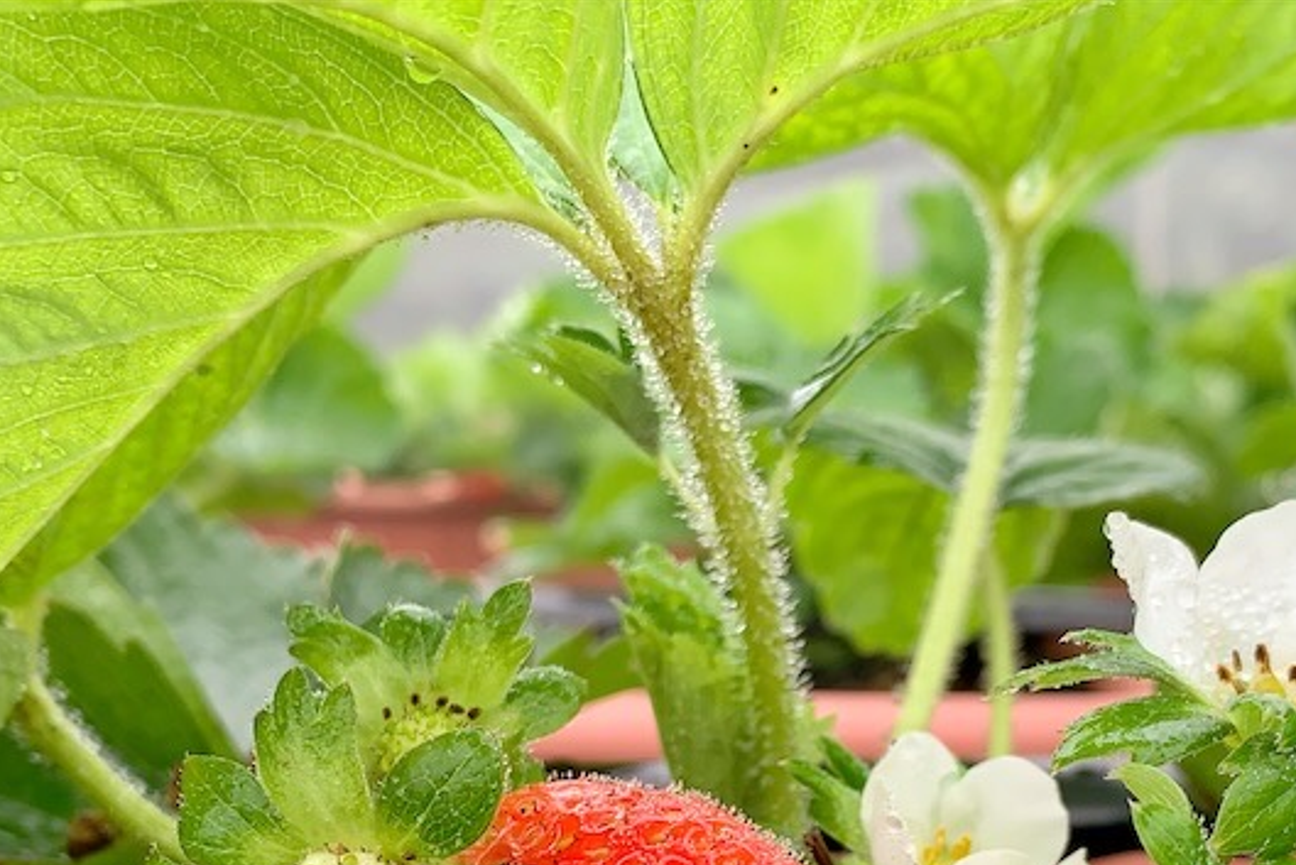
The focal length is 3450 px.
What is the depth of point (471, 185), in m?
0.275
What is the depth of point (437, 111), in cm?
27.0
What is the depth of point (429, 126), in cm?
27.0
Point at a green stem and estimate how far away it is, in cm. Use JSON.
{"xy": [723, 508], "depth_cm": 30.4}
